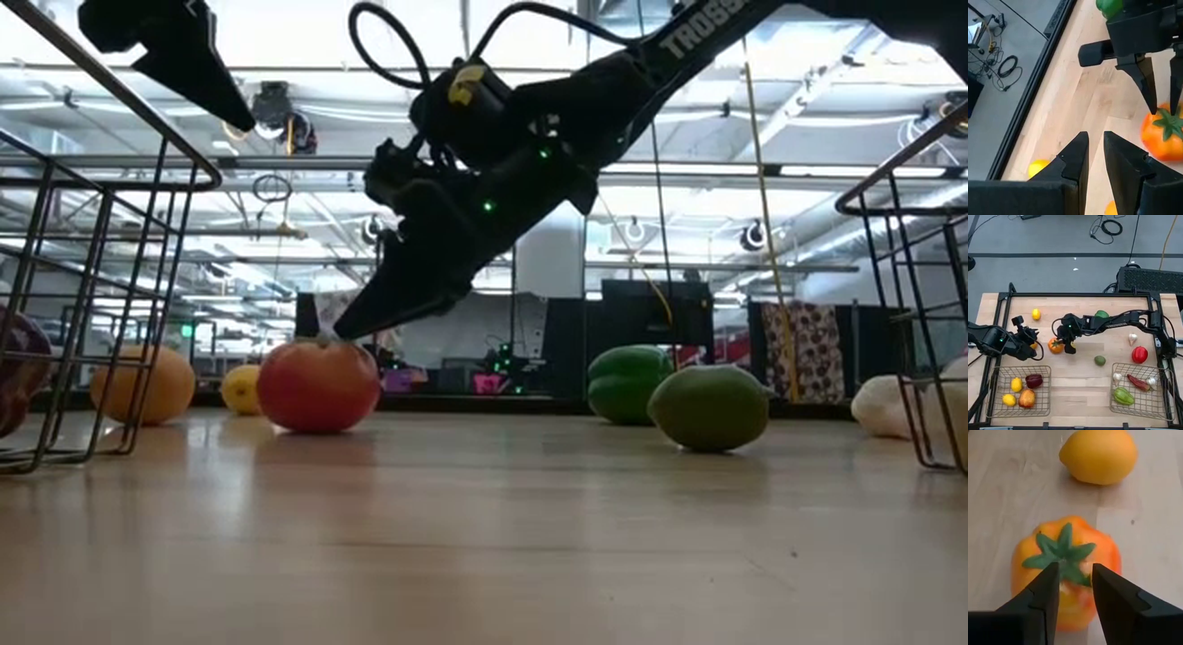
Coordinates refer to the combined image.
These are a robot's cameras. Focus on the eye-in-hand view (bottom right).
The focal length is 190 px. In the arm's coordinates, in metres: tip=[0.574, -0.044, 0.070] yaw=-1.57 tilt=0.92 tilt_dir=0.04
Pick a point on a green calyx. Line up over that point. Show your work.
Green calyx: pixel (1060, 552)
Going straight down, the gripper lands at: (1078, 573)
Error right in the picture ≈ -0.010 m
Error up in the picture ≈ 0.015 m
Picture right, in the arm's axes = (cos(yaw), sin(yaw)) = (cos(-1.57), sin(-1.57)) = (0.001, -1.000)
Picture up, in the arm's axes = (-sin(yaw), cos(yaw)) = (1.000, 0.001)
Move = error right × picture right + error up × picture up = -0.010 × (0.001, -1.000) + 0.015 × (1.000, 0.001) = (0.015, 0.010) m
New position = tip + move = (0.574, -0.044) + (0.015, 0.010) = (0.589, -0.034) m
Length of the move = √(0.015² + 0.010²) = 0.018 m
Lined up to begin with (within 0.02 m)? 0.018 < 0.02, so yes
